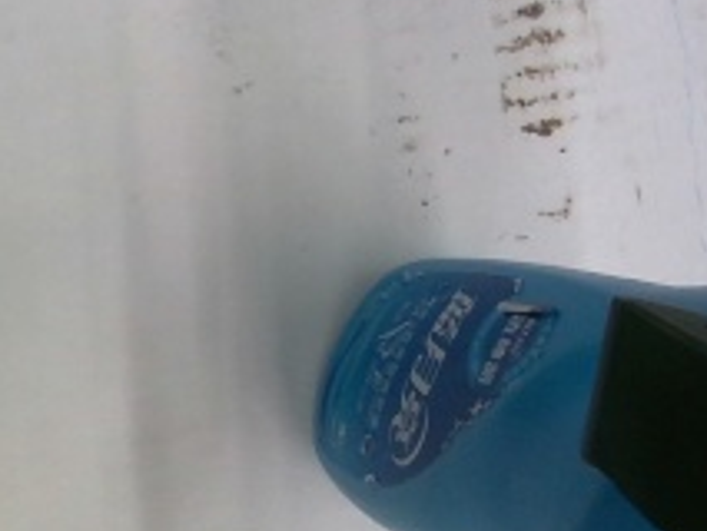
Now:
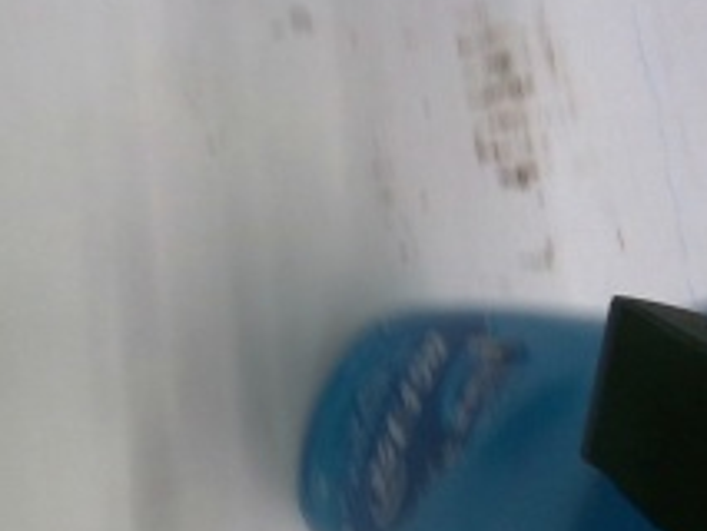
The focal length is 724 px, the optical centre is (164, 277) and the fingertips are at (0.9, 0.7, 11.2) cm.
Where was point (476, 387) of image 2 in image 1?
[501, 342]
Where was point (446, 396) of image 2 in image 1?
[469, 349]
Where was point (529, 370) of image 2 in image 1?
[558, 327]
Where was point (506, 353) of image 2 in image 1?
[534, 308]
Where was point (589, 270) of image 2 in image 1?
[605, 223]
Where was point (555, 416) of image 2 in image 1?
[583, 380]
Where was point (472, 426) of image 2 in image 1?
[499, 378]
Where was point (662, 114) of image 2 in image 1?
[690, 68]
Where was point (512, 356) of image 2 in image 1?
[542, 311]
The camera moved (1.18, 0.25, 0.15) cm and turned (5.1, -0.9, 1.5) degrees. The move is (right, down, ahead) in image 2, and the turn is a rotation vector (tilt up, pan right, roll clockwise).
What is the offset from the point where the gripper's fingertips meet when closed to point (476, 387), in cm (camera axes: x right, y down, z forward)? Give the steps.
Same point in image 1: (501, 342)
Lens distortion: small
Without the rotation = (501, 342) rotated by (-5.1, 0.9, -1.5) degrees = (521, 399)
Parallax in x = 521 - 476 = 45 px
Pixels from centre = 521 - 164 = 357 px
Depth = (focal length * move right - pixels from centre * move ahead) / parallax = (724 * 1.18 - 357 * 0.15) / 45 = (854.32 - 53.55) / 45 = 800.77 / 45 = 17.8 cm
Right of the camera = (x - centre x) * depth / focal length = (476 - 164) * 17.8 / 724 = 7.7 cm
Down from the camera = (y - centre y) * depth / focal length = (387 - 277) * 17.8 / 724 = 2.7 cm
Offset = (right, down, depth) - fingertips = (7.7, 2.7, 17.8) - (0.9, 0.7, 11.2) = (6.8, 2.0, 6.6) cm
Between the fingers? no
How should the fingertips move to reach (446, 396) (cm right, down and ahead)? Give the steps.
Same point in image 1: (469, 349)
Lens distortion: small
Without the rotation = (469, 349) rotated by (-5.1, 0.9, -1.5) degrees = (489, 407)
Parallax in x = 489 - 446 = 43 px
Pixels from centre = 489 - 164 = 325 px
Depth = (focal length * move right - pixels from centre * move ahead) / parallax = (724 * 1.18 - 325 * 0.15) / 43 = (854.32 - 48.75) / 43 = 805.57 / 43 = 18.7 cm
Right of the camera = (x - centre x) * depth / focal length = (446 - 164) * 18.7 / 724 = 7.3 cm
Down from the camera = (y - centre y) * depth / focal length = (396 - 277) * 18.7 / 724 = 3.1 cm
Offset = (right, down, depth) - fingertips = (7.3, 3.1, 18.7) - (0.9, 0.7, 11.2) = (6.4, 2.4, 7.5) cm
Between the fingers? no
